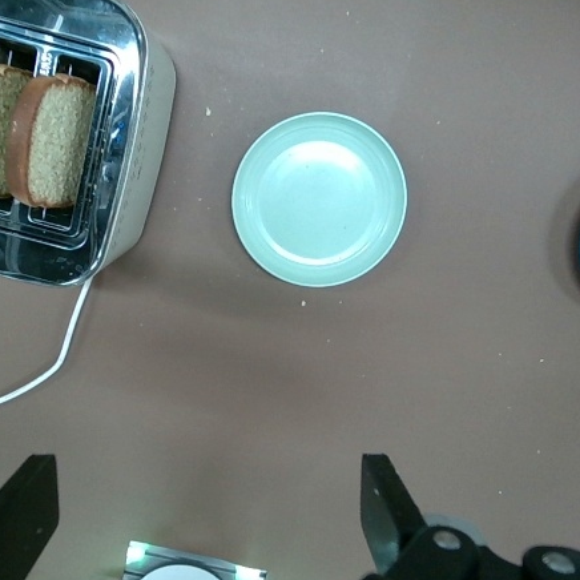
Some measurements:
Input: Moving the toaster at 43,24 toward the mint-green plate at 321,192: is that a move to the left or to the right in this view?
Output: right
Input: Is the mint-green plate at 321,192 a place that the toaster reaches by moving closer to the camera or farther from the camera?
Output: farther
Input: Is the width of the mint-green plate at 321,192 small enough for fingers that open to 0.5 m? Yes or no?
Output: Yes.
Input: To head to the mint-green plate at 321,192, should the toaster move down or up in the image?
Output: down
